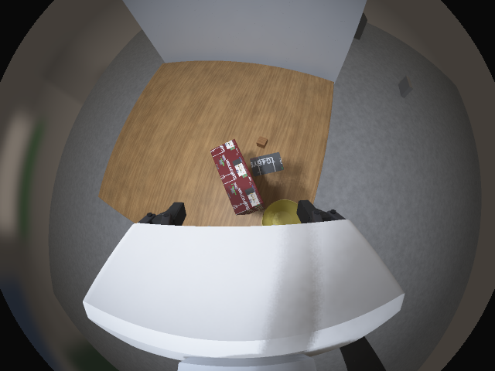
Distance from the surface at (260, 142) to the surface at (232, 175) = 8.5 inches
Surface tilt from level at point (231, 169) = 0 degrees
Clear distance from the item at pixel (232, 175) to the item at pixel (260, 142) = 2.8 inches
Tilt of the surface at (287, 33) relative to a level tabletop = 90 degrees
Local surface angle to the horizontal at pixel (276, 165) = 0 degrees
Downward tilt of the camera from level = 78 degrees
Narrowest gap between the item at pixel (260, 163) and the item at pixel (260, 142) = 0.8 inches
